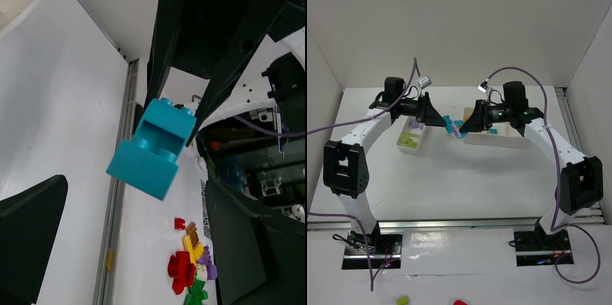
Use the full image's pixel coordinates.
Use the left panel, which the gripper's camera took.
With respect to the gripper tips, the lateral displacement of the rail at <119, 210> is 0.043 meters to the left.
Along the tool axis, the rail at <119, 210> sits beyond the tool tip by 0.165 meters.
